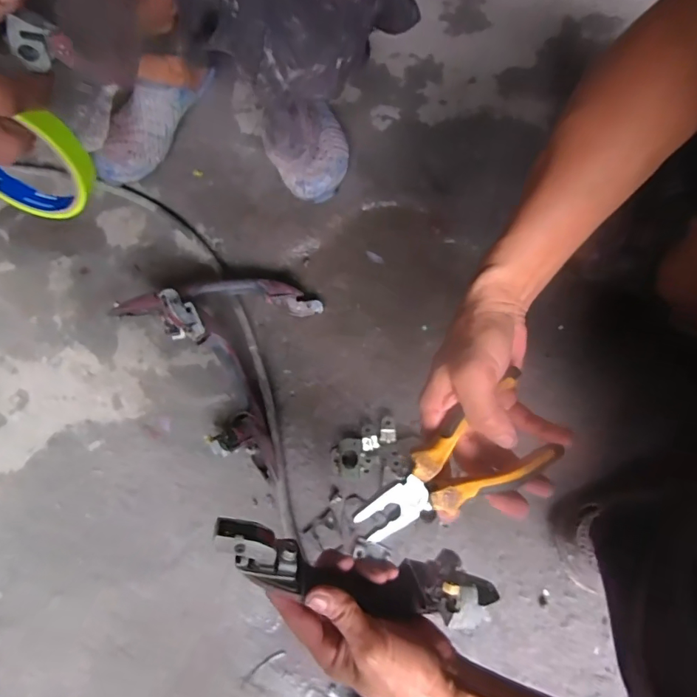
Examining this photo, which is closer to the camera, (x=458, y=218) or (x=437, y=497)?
(x=437, y=497)

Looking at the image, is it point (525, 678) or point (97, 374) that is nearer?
point (525, 678)

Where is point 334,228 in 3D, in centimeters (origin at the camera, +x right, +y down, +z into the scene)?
(-2.2, -18.2, 67.1)

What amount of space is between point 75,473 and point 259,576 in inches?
15.37

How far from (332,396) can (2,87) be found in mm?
448

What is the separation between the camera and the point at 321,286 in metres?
0.656

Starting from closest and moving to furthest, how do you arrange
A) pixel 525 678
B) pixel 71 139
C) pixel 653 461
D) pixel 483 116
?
pixel 71 139
pixel 525 678
pixel 653 461
pixel 483 116

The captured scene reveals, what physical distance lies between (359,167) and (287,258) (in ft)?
0.611

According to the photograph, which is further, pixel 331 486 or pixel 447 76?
pixel 447 76

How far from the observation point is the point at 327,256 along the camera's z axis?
0.665 metres

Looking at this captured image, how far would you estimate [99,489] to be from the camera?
1.897ft

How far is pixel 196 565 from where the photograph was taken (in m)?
0.545

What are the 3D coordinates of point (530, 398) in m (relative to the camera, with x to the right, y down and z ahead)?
(0.244, 0.067, 0.594)

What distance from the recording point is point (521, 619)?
1.640 feet

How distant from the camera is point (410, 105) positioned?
2.416 ft

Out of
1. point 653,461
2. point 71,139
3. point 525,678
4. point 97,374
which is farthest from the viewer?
point 97,374

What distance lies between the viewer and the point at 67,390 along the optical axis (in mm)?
622

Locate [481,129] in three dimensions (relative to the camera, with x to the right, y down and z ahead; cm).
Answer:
(21.3, -35.1, 70.9)

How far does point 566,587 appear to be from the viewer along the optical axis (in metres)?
0.505

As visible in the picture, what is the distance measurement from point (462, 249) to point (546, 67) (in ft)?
1.170

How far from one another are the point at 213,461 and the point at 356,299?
0.982 ft

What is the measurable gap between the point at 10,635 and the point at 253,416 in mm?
376

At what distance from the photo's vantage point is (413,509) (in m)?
0.316
